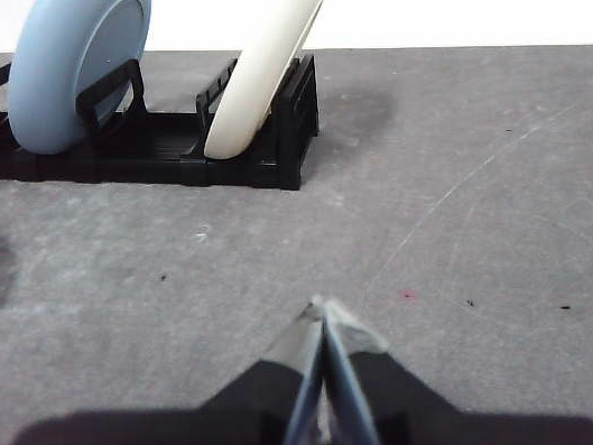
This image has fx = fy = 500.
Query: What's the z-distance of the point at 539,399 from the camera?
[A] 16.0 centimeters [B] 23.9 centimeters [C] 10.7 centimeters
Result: [B]
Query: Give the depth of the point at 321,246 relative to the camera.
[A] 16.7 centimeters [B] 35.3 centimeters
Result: [B]
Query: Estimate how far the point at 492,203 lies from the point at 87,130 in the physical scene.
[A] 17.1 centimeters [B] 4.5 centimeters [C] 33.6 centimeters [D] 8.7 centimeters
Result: [C]
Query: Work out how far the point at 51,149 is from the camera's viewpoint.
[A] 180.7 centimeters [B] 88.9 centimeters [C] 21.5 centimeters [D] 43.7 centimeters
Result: [D]
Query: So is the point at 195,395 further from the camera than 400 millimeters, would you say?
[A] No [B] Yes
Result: [A]
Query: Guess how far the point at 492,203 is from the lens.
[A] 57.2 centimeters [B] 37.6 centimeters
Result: [B]
